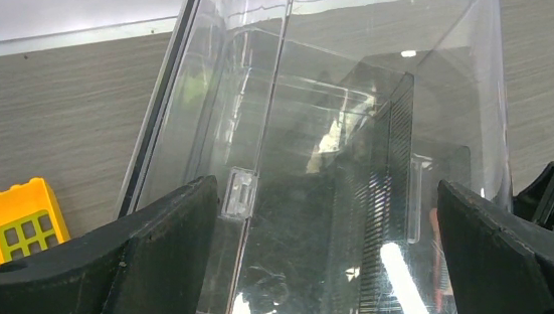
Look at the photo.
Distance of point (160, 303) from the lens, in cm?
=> 10.8
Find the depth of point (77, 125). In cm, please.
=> 48.7
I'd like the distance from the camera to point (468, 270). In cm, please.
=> 11.2
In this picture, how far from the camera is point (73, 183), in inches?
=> 18.4
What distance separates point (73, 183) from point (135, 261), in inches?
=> 16.2
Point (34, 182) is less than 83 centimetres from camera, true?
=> Yes
